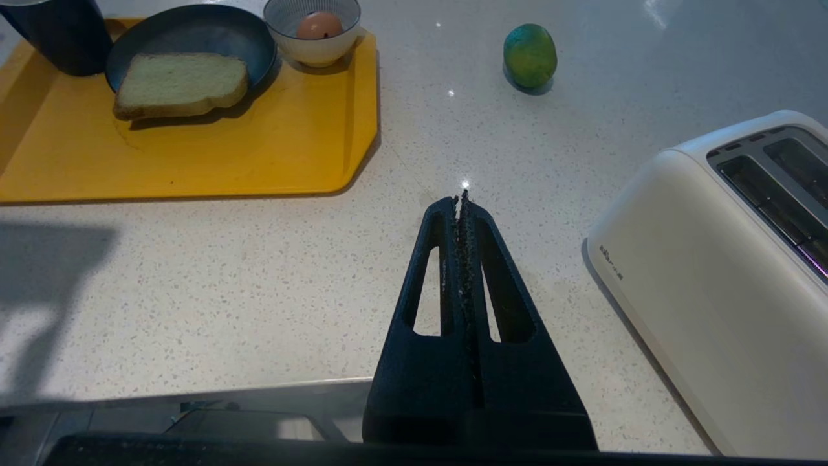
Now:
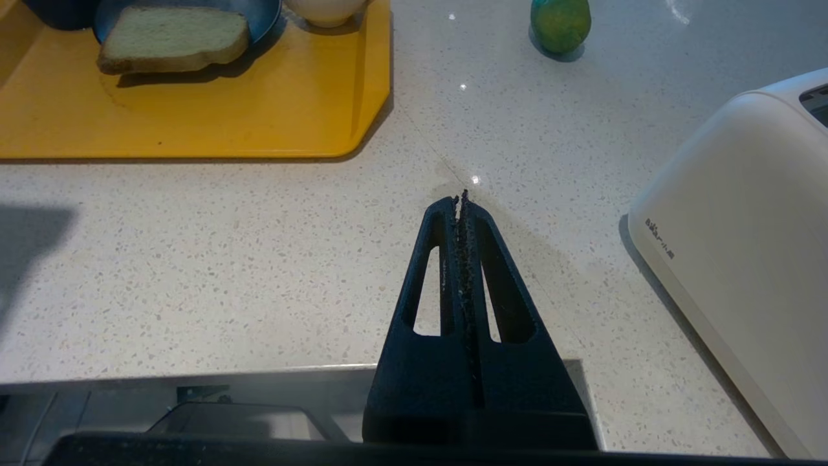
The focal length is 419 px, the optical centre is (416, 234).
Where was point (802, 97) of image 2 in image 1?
[709, 154]
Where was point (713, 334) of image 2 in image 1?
[656, 343]
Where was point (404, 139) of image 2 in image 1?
[391, 173]
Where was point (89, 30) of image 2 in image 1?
[101, 76]
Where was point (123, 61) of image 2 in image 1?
[137, 109]
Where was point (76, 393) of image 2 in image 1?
[111, 410]
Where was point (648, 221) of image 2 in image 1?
[601, 247]
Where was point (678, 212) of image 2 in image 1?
[623, 242]
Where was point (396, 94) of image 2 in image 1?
[383, 130]
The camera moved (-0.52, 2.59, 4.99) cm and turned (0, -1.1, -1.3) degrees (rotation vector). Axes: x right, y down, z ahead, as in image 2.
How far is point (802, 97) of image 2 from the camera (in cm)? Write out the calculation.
In image 1: (709, 154)
Lens distortion: small
Without the rotation = (709, 154) rotated by (0, 1.1, 1.3) degrees = (723, 160)
Parallax in x = 723 − 802 = -79 px
Pixels from centre = 723 − 416 = 307 px
Depth = (focal length × move right − pixels from centre × move ahead) ÷ parallax = (419 × (-0.52) − 307 × 4.99) ÷ (-79) = (-217.88 − 1531.93) ÷ (-79) = -1749.81 ÷ (-79) = 22.1 cm
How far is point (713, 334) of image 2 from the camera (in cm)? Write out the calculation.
In image 1: (656, 343)
Lens distortion: small
Without the rotation = (656, 343) rotated by (0, 1.1, 1.3) degrees = (664, 350)
Parallax in x = 664 − 713 = -49 px
Pixels from centre = 664 − 416 = 248 px
Depth = (focal length × move right − pixels from centre × move ahead) ÷ parallax = (419 × (-0.52) − 248 × 4.99) ÷ (-49) = (-217.88 − 1237.52) ÷ (-49) = -1455.4 ÷ (-49) = 29.7 cm
